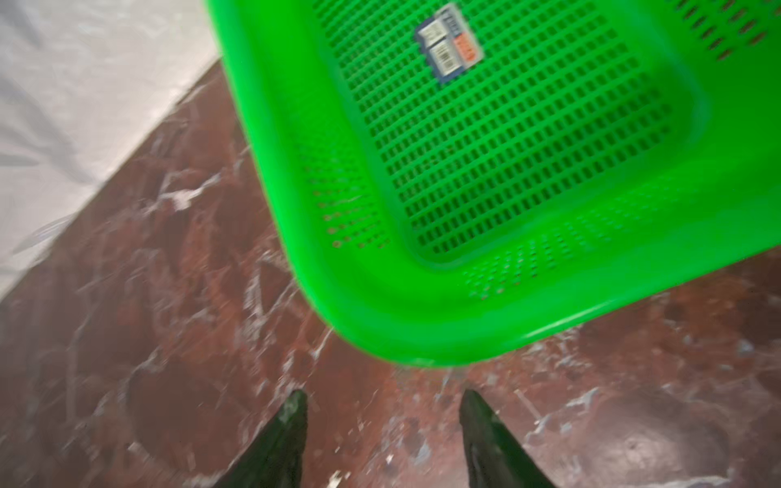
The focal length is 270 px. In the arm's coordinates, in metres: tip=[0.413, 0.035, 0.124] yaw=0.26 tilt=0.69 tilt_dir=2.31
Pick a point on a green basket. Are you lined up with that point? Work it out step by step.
Green basket: pixel (489, 205)
Where the gripper would land, going straight down: (433, 341)
Offset right in the picture ≈ 0.043 m
Offset up in the picture ≈ 0.089 m
Picture right, in the arm's axes = (cos(yaw), sin(yaw)) = (cos(0.26), sin(0.26)) = (0.966, 0.257)
Picture up, in the arm's axes = (-sin(yaw), cos(yaw)) = (-0.257, 0.966)
Move = offset right × picture right + offset up × picture up = 0.043 × (0.966, 0.257) + 0.089 × (-0.257, 0.966) = (0.019, 0.097) m
Goal = tip + move = (0.413, 0.035) + (0.019, 0.097) = (0.432, 0.132) m
Length of the move = √(0.019² + 0.097²) = 0.099 m
Lined up (within 0.02 m)? 0.099 ≥ 0.02, so no
